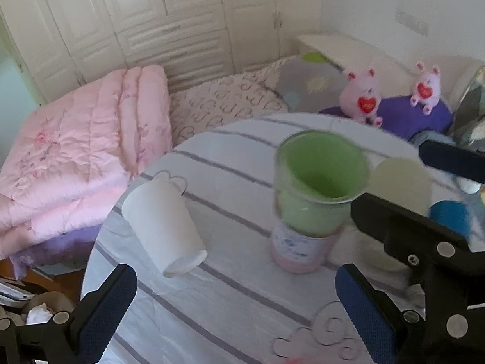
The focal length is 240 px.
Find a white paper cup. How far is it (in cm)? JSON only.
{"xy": [161, 224], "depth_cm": 22.5}
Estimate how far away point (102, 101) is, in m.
0.923
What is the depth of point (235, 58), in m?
1.683
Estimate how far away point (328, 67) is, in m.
1.011
